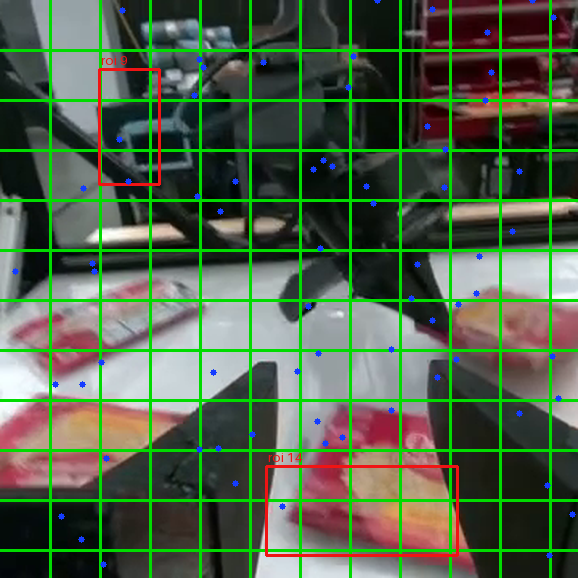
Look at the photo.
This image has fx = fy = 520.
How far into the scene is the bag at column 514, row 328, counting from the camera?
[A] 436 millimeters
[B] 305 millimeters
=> A
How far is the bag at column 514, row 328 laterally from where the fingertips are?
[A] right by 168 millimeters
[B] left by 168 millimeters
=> A
